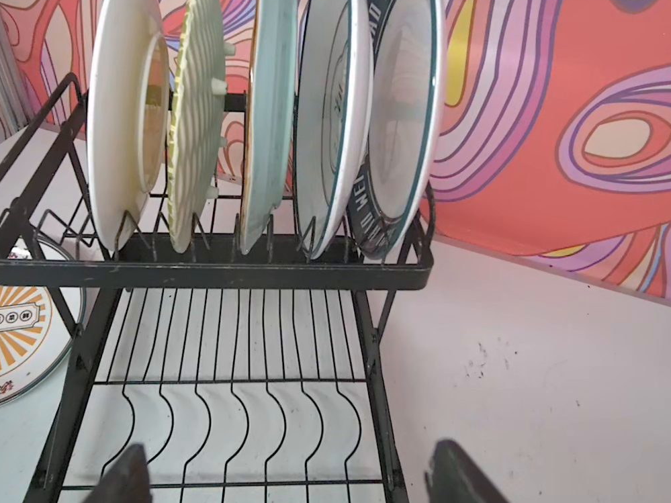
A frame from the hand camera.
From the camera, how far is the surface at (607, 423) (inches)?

Its depth is about 20.2 in.

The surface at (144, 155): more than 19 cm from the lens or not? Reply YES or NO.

YES

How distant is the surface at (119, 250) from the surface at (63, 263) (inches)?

Straight line: 1.2 in.

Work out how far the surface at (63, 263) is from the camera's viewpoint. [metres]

That's 0.241 m.

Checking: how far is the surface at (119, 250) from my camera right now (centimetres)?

It's 26.0 cm away.

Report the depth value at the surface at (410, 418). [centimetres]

Depth: 48.2 cm.

